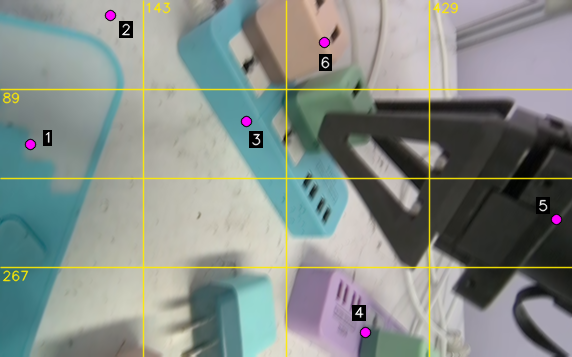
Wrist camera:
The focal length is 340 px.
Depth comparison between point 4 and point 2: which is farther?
Comparing point 4 with point 2, the object at greater depth is point 4.
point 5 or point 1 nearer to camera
From the camera's viewpoint, the closer of point 5 and point 1 is point 1.
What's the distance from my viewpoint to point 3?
The scene depth at point 3 is 20.9 cm.
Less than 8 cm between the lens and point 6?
no
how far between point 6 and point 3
Between point 6 and point 3, the distance is 6.1 cm.
